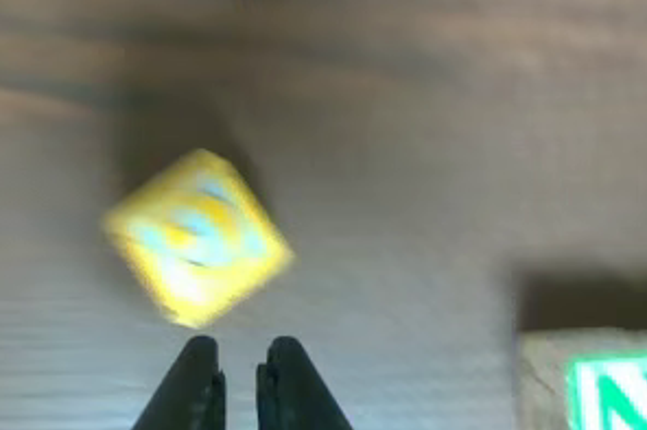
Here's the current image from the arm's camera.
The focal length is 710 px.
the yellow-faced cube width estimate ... 32 millimetres
